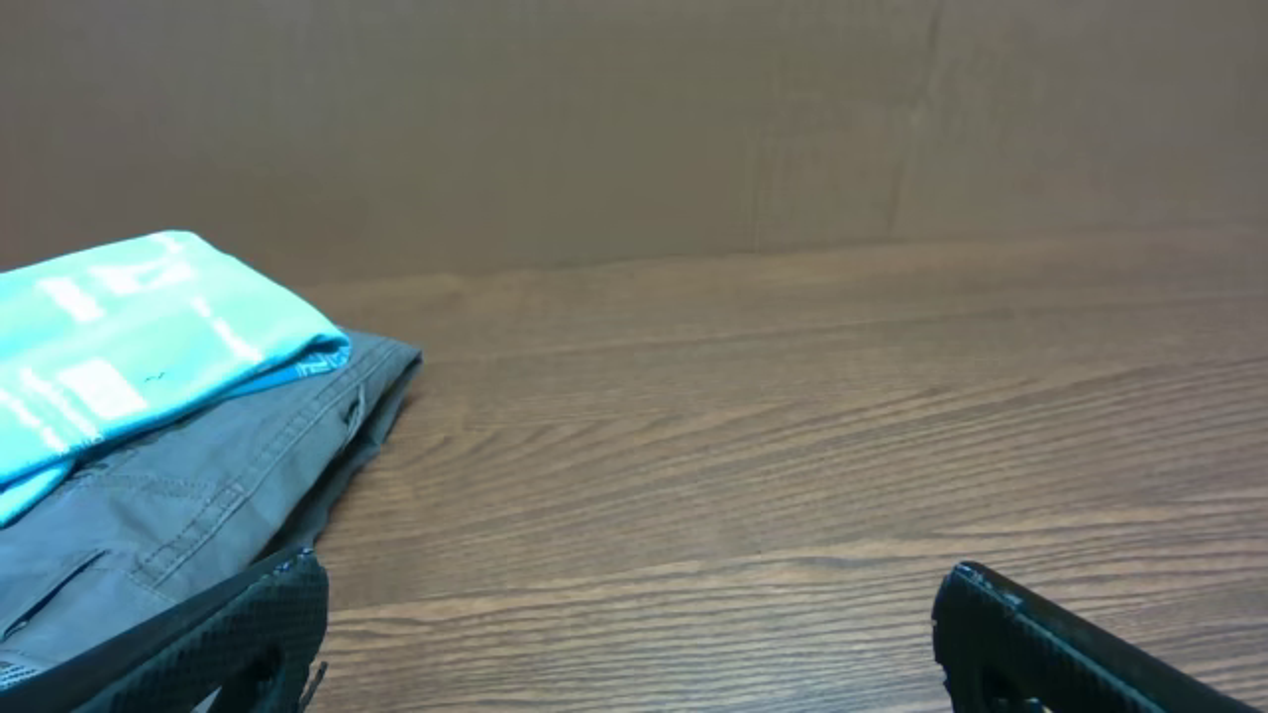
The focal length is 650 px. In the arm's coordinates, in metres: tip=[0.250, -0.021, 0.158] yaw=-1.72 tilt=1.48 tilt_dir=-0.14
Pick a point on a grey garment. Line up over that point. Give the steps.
Grey garment: at (201, 498)
Where the gripper would land: below the picture
Offset right in the picture ~ -0.179 m
Offset up in the picture ~ 0.130 m
Picture right, in the arm's axes = (cos(yaw), sin(yaw)) = (cos(-1.72), sin(-1.72)) = (-0.149, -0.989)
Picture up, in the arm's axes = (-sin(yaw), cos(yaw)) = (0.989, -0.149)
Move = offset right * picture right + offset up * picture up = -0.179 * (-0.149, -0.989) + 0.130 * (0.989, -0.149) = (0.155, 0.158) m
Target = tip + move = (0.250, -0.021) + (0.155, 0.158) = (0.405, 0.137) m
Distance to move = sqrt(0.155**2 + 0.158**2) = 0.221 m
Lined up to begin with (within 0.02 m)? 0.221 >= 0.02, so no
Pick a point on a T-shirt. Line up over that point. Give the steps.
T-shirt: at (119, 357)
Where the gripper would land: below the picture
Offset right in the picture ~ -0.249 m
Offset up in the picture ~ 0.196 m
Picture right, in the arm's axes = (cos(yaw), sin(yaw)) = (cos(-1.72), sin(-1.72)) = (-0.149, -0.989)
Picture up, in the arm's axes = (-sin(yaw), cos(yaw)) = (0.989, -0.149)
Move = offset right * picture right + offset up * picture up = -0.249 * (-0.149, -0.989) + 0.196 * (0.989, -0.149) = (0.231, 0.217) m
Target = tip + move = (0.250, -0.021) + (0.231, 0.217) = (0.481, 0.196) m
Distance to move = sqrt(0.231**2 + 0.217**2) = 0.317 m
Lined up to begin with (within 0.02 m)? 0.317 >= 0.02, so no
